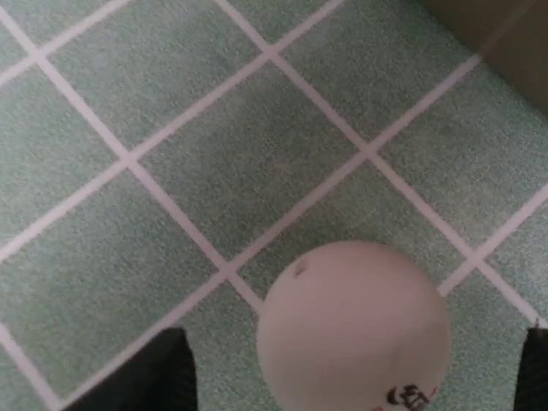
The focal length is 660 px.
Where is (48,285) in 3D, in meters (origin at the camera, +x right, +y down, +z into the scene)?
(-0.056, 0.020, 0.173)

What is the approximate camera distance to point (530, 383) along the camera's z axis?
0.347ft

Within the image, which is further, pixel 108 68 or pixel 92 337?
pixel 108 68

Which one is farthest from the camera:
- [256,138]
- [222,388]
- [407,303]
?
[256,138]

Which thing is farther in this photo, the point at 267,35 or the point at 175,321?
the point at 267,35

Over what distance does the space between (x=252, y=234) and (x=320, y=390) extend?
5.7 cm

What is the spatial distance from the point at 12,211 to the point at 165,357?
0.096 m

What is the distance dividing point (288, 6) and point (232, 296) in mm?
89

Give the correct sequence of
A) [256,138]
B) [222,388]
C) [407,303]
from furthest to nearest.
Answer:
1. [256,138]
2. [222,388]
3. [407,303]

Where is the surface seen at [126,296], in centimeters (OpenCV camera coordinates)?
(-3.7, 2.3, 17.1)

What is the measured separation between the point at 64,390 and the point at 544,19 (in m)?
0.139

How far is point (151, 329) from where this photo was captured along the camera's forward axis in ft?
0.550

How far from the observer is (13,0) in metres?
0.205

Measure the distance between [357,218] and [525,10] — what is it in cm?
6.6

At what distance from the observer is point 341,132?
0.183 m

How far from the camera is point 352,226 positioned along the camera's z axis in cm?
17.3

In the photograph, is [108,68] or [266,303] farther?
[108,68]

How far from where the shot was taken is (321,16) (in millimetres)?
196

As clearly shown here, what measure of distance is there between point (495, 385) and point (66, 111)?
0.136 m

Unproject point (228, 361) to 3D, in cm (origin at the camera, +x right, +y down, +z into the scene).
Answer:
(-1.1, 3.8, 16.3)

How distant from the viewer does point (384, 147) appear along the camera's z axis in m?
0.180

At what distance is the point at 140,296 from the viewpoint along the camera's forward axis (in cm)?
17.1

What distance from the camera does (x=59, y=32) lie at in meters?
0.200
